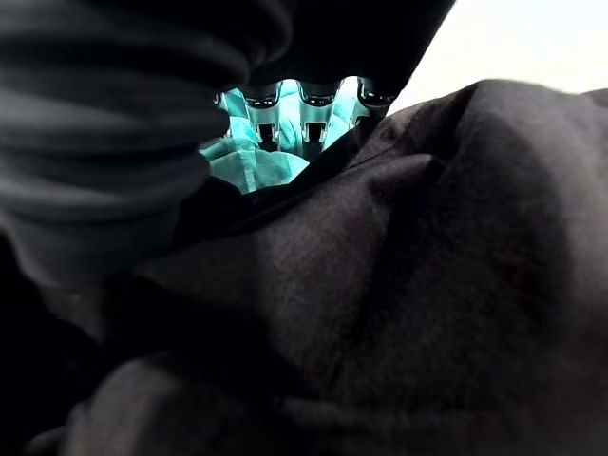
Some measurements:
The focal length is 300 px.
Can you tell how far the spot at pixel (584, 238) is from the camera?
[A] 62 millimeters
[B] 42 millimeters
A

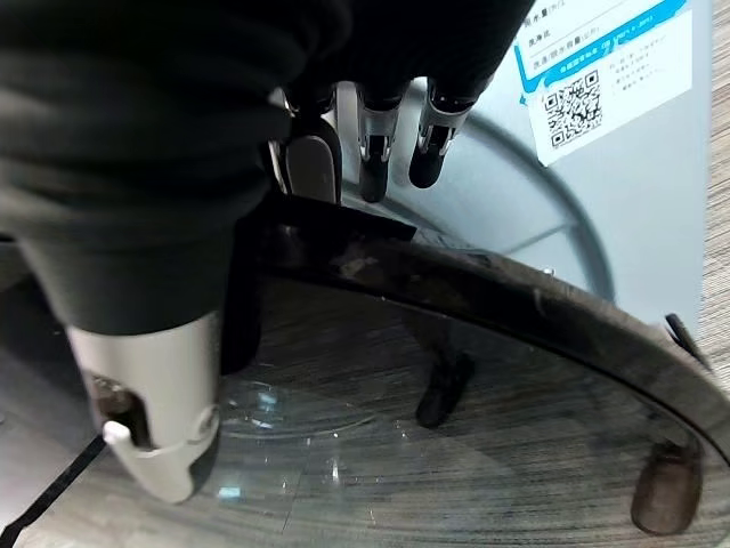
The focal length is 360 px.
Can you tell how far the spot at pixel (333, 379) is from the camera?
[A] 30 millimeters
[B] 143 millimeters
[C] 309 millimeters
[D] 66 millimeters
B

